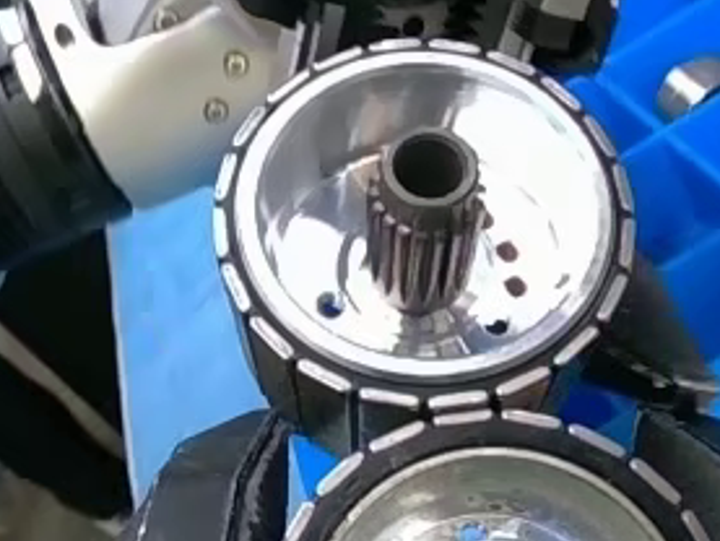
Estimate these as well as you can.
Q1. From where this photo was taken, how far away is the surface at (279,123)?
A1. 4.3 inches

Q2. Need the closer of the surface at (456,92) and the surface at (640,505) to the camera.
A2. The surface at (640,505)

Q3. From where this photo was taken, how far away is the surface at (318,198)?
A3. 4.4 inches

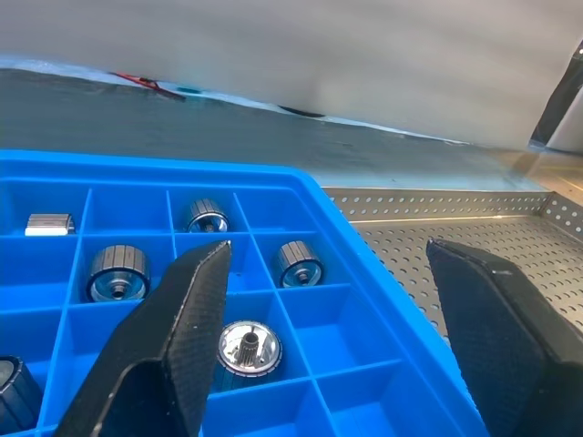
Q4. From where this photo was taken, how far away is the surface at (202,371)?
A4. 3.0 inches

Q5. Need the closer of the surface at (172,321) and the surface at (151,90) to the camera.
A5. The surface at (172,321)

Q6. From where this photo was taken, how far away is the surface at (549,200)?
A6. 20.3 inches

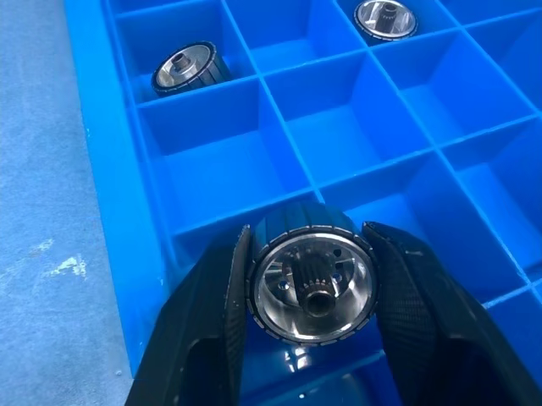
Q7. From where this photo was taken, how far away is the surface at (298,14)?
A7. 6.9 inches

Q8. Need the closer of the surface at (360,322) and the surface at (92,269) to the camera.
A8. The surface at (360,322)

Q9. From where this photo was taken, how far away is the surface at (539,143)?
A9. 5.2 inches

